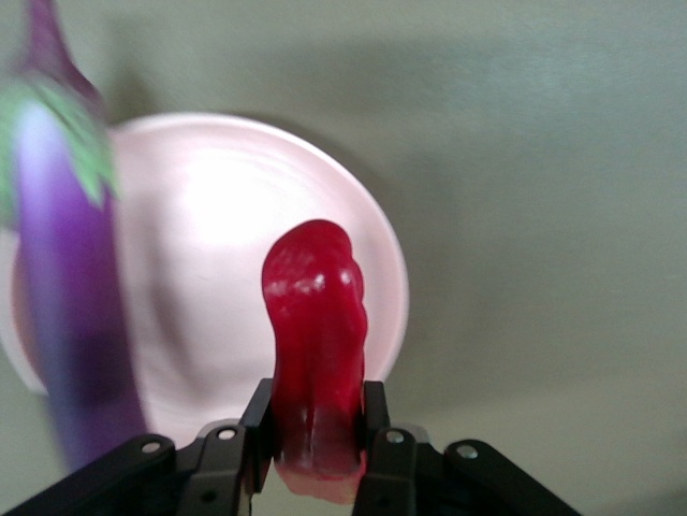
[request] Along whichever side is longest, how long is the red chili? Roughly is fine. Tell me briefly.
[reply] Roughly 8 centimeters at its longest.
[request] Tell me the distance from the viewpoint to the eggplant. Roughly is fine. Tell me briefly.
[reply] 16 centimeters.
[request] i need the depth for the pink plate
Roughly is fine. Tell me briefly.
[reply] Approximately 23 centimeters.
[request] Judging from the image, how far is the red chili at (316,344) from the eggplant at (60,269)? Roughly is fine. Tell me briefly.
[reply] roughly 11 centimeters
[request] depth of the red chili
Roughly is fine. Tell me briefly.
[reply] 12 centimeters or so.
